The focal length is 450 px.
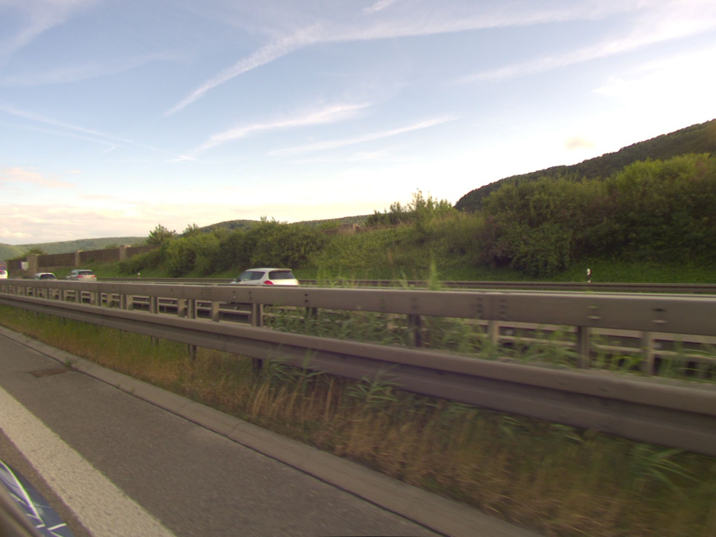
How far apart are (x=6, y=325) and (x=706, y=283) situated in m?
25.0

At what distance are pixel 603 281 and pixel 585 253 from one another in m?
2.55

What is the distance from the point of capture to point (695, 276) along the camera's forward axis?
19.1 meters

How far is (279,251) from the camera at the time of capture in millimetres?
40852

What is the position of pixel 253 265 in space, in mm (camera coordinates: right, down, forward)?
(-9455, -285, 40743)

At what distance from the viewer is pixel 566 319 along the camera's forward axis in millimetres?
2719

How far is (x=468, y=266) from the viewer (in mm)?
27585

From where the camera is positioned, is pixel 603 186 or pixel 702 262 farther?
pixel 603 186

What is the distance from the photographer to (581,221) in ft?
74.2

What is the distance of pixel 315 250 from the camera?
4010 cm

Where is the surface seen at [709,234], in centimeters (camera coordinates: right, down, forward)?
(1541, -145, 1900)

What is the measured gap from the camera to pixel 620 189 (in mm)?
22926

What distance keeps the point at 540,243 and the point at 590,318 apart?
22.7 metres

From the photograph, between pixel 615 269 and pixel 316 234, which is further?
pixel 316 234

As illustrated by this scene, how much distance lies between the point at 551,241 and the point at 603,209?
2.98 metres

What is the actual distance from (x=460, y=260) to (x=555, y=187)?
272 inches

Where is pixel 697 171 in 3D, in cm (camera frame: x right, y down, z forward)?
(1668, -463, 2133)

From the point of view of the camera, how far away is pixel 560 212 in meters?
24.8

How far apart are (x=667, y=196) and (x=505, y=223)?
798 cm

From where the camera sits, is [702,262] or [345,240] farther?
[345,240]

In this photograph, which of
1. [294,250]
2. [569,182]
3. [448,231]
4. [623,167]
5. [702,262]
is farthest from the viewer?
[294,250]

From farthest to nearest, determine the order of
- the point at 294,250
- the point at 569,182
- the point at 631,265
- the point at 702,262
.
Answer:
the point at 294,250
the point at 569,182
the point at 631,265
the point at 702,262

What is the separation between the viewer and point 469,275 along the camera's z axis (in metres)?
26.8
